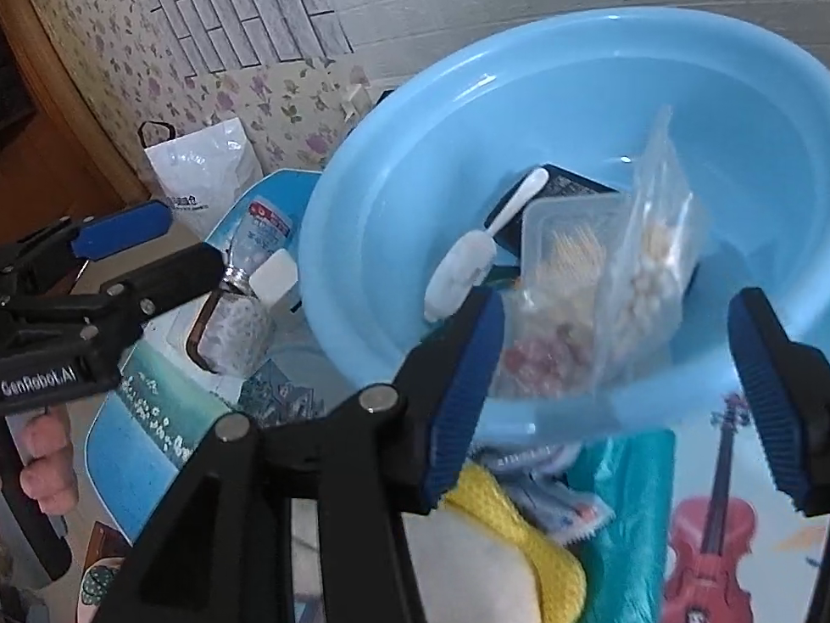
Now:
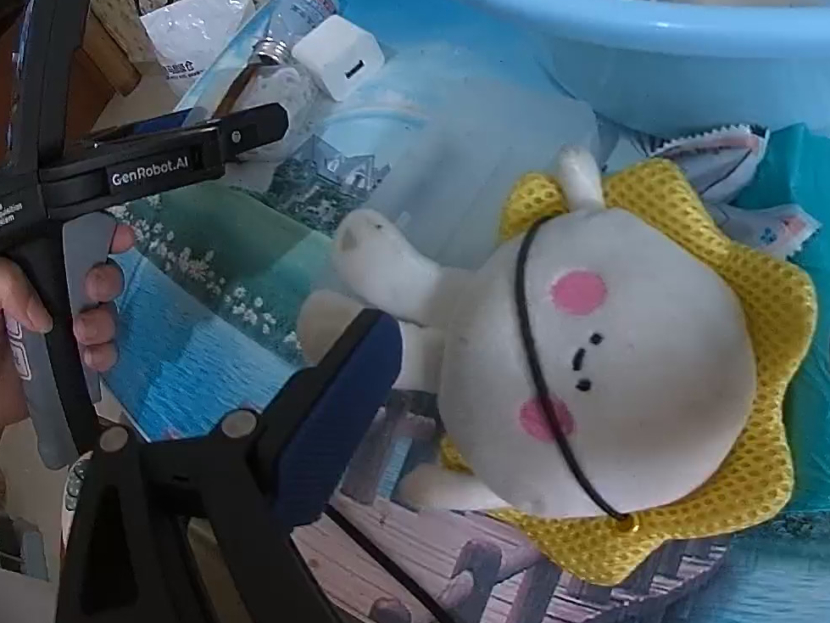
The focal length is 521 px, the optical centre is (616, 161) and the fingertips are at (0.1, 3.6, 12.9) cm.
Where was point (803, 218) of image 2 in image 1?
[597, 509]
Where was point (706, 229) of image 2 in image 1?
[508, 521]
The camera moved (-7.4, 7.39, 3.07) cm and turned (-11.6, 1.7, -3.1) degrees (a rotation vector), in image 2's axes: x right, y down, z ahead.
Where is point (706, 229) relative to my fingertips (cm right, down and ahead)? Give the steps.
In image 1: (508, 521)
Lens distortion: too large to triangulate
Estimated depth ≈ 14.0 cm
Right of the camera = (x - centre x) · depth / focal length = (706 - 616) · 14.0 / 521 = 2.4 cm
Down from the camera = (y - centre y) · depth / focal length = (229 - 161) · 14.0 / 521 = 1.8 cm
Offset = (right, down, depth) - fingertips = (2.4, 1.8, 14.0) - (0.1, 3.6, 12.9) = (2.3, -1.8, 1.1) cm
Would the fingertips close on that exact spot? maybe
